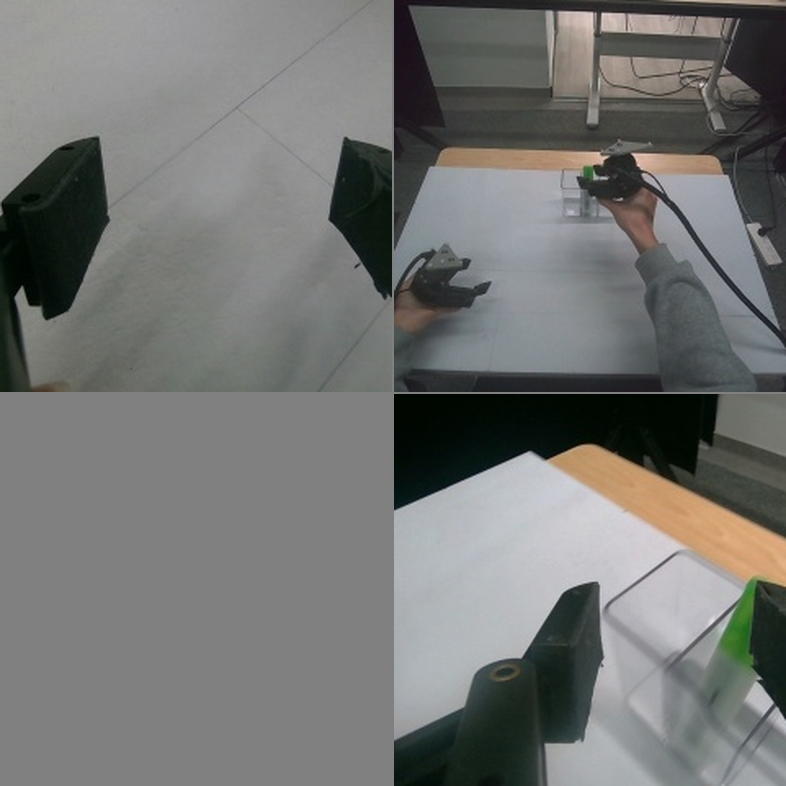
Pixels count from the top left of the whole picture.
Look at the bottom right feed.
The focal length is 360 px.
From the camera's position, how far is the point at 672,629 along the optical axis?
0.582ft

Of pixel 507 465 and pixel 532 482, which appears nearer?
pixel 532 482

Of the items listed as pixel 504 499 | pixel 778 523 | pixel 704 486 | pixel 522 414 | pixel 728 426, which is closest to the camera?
pixel 504 499

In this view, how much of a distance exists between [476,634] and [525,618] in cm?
4.0

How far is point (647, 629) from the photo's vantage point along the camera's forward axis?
17.3 cm

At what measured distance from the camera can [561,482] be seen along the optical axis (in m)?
0.446

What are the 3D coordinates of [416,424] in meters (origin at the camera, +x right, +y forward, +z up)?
(-0.407, 0.912, 0.395)

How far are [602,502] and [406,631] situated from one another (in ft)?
0.753

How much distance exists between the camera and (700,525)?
1.267ft

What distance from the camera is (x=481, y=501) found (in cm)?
43.9

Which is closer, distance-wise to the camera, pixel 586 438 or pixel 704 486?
pixel 586 438

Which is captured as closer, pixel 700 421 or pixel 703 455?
pixel 700 421

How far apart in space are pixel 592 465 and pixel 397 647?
0.336 metres

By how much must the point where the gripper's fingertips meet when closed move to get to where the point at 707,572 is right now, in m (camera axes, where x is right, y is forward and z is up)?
(0.036, 0.073, 0.016)

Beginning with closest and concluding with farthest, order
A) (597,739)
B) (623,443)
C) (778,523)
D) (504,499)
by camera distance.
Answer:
(597,739) < (504,499) < (778,523) < (623,443)

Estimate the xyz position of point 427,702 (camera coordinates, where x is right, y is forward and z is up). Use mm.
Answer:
(-113, 270, -79)

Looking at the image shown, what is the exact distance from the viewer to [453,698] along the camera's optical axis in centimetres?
26.9

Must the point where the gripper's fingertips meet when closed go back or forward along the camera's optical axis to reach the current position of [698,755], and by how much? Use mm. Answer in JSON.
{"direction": "forward", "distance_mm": 101}

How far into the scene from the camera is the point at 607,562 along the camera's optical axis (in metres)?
0.339

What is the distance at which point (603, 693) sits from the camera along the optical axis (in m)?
0.251

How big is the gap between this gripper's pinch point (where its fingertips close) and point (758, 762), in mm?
151

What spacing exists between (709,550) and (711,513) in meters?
0.064

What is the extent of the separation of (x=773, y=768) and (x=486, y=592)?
0.868 ft

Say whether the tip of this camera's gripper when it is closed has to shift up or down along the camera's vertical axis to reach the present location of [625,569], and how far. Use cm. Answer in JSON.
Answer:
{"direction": "up", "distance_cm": 2.5}

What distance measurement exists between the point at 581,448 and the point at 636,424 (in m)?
0.944

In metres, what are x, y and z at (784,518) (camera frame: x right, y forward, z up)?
(0.776, 1.313, 0.285)

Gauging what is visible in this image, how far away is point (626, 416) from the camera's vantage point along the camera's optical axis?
133.5 centimetres
